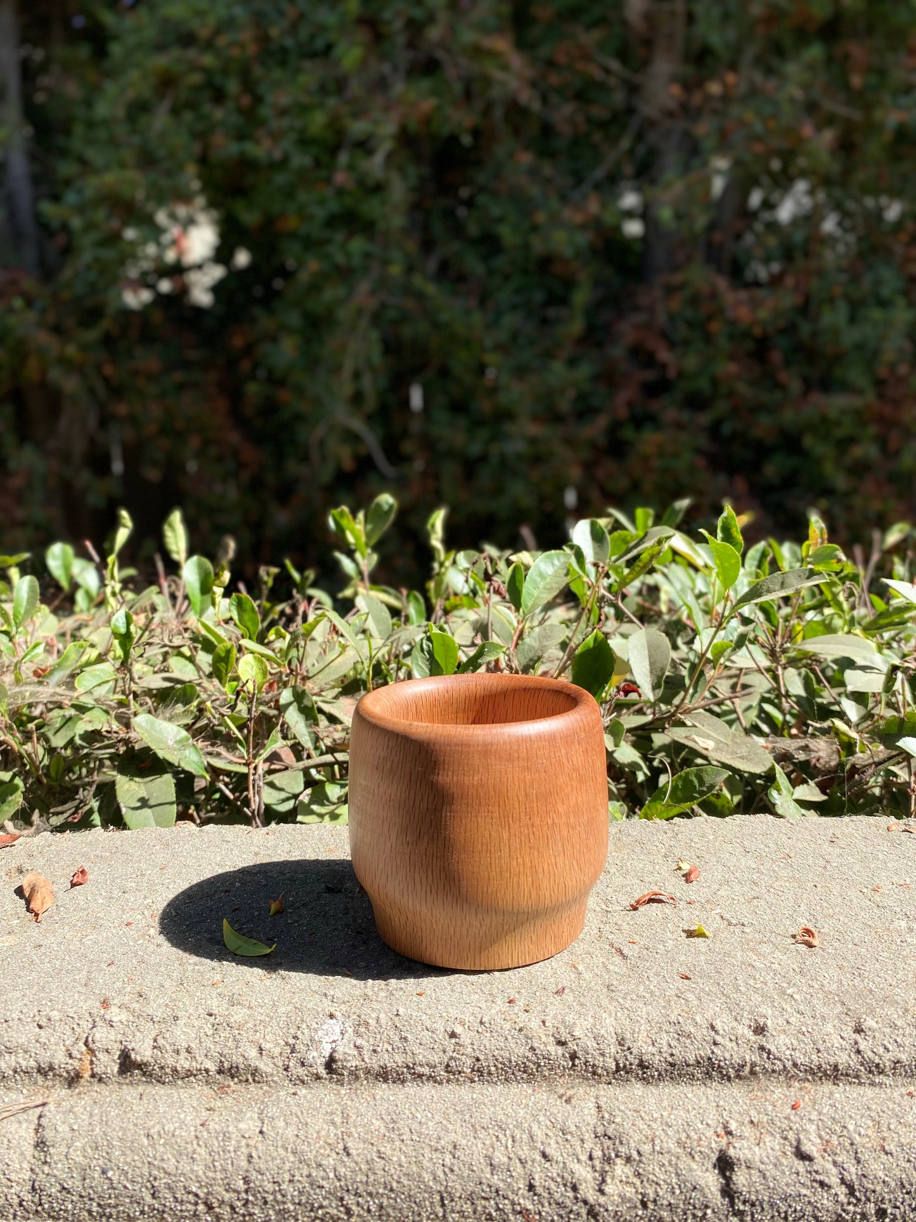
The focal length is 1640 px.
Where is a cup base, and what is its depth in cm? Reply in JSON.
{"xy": [480, 936], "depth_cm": 56.9}
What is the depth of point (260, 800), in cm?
73.3
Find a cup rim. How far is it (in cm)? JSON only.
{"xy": [449, 728], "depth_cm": 54.9}
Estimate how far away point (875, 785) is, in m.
0.752
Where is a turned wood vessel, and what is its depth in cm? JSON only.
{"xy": [479, 817], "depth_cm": 54.8}
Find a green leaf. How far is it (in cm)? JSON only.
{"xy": [722, 743], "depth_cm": 71.4}
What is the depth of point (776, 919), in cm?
61.3
